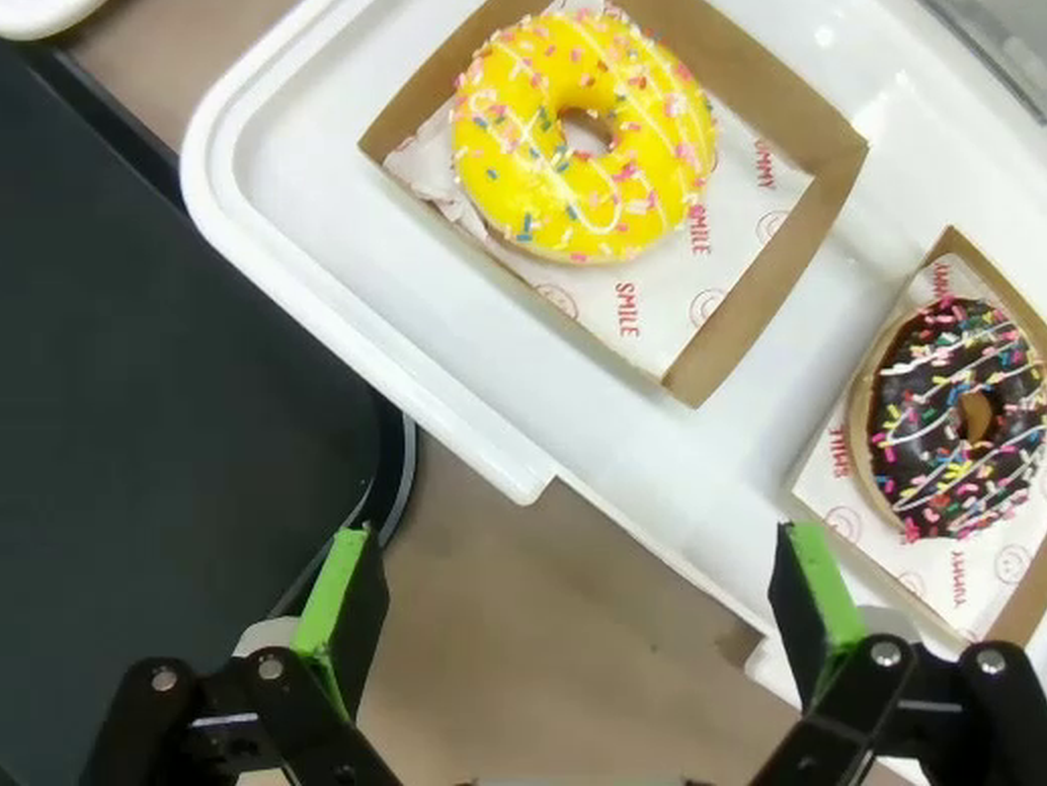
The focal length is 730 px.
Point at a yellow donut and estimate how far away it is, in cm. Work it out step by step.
Position in the image: (574, 207)
Opposite edges: (454, 136), (713, 136)
Size in the image = 713 - 454 = 259 px
Real size ≈ 8.9 cm
Depth = focal length · real size / size in the image = 730 · 8.9 / 259 = 25.1 cm
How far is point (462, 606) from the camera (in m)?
0.242
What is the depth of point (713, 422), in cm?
26.1
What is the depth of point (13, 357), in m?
0.232
